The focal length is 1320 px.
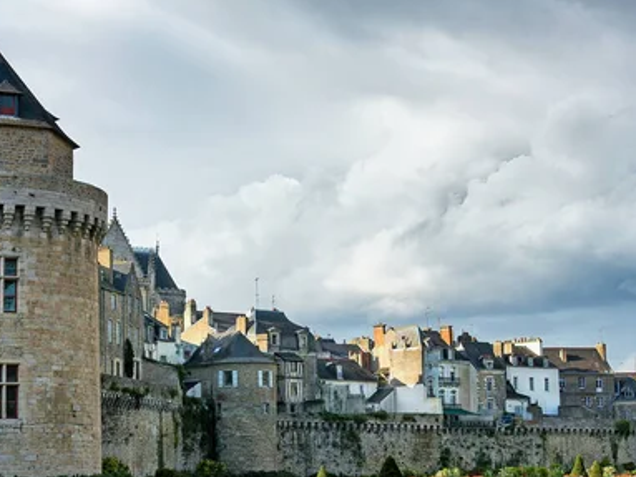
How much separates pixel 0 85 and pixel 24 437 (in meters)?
11.8

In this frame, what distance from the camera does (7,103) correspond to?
145ft

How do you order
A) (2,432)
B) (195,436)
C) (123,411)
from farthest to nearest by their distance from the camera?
(195,436)
(123,411)
(2,432)

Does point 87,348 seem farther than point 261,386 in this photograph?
No

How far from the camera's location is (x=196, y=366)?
79.7 m

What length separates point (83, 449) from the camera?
44.1 m

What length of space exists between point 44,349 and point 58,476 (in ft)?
13.6

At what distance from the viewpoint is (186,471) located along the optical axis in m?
71.7

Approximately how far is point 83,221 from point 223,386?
3503 cm

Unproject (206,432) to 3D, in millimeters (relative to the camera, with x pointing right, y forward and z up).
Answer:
(-6483, 76641, -11321)

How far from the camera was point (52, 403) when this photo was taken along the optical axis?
43.2 metres

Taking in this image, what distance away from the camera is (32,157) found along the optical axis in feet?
146

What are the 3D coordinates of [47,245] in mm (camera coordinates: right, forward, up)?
(-9052, 43926, -222)

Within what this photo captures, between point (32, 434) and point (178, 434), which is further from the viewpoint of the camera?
point (178, 434)

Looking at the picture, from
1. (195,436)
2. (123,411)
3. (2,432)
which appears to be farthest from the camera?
(195,436)

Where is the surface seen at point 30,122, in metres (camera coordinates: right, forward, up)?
(-9.70, 44.36, 3.92)

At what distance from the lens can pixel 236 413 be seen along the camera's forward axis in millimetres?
78439

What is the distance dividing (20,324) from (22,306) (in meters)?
0.60

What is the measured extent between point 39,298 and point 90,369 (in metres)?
3.42

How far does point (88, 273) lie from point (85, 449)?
608cm

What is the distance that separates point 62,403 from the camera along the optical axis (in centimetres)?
4345

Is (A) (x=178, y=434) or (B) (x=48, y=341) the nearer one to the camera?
(B) (x=48, y=341)

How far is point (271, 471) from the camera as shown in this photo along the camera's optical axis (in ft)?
256
